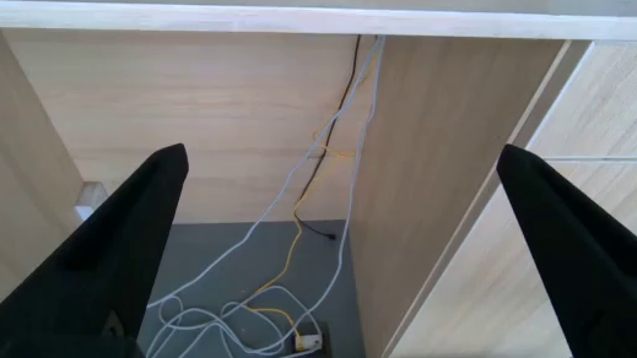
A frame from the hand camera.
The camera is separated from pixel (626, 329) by 8 centimeters.
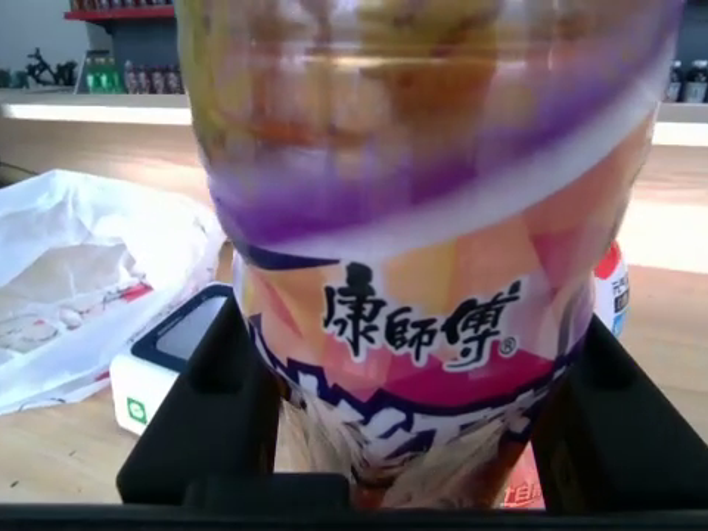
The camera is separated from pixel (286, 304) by 7 centimeters.
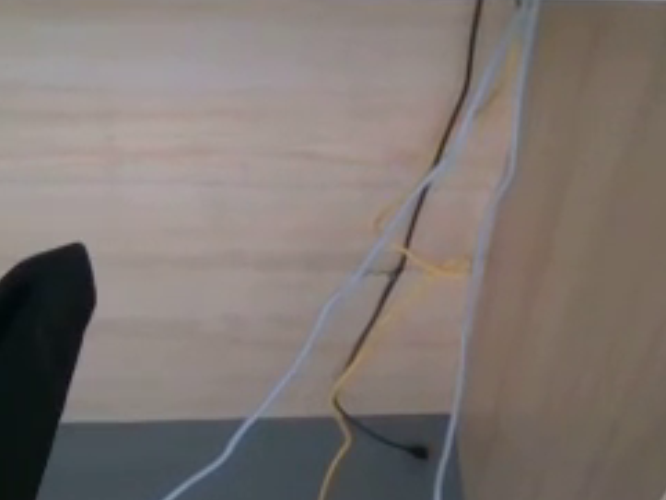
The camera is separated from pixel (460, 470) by 118 centimeters.
